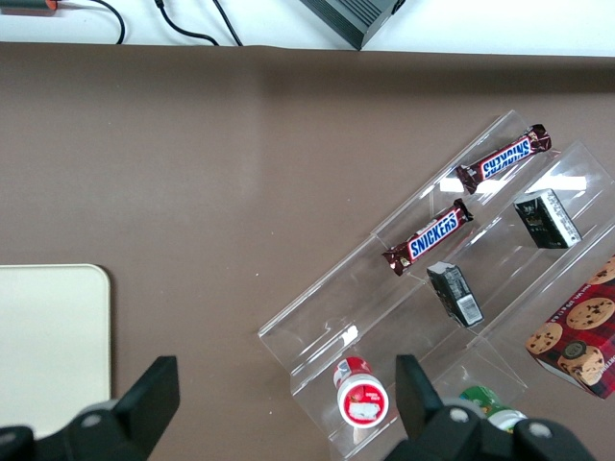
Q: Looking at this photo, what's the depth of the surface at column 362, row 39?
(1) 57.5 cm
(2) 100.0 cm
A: 1
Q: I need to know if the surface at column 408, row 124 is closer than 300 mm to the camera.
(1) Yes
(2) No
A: 2
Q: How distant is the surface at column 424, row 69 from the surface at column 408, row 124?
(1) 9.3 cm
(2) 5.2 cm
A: 1
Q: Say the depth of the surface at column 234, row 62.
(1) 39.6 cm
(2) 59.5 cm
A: 2
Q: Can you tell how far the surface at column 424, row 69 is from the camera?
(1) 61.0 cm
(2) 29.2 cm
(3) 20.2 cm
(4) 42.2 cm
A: 1
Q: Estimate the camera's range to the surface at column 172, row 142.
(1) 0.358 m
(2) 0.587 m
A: 2
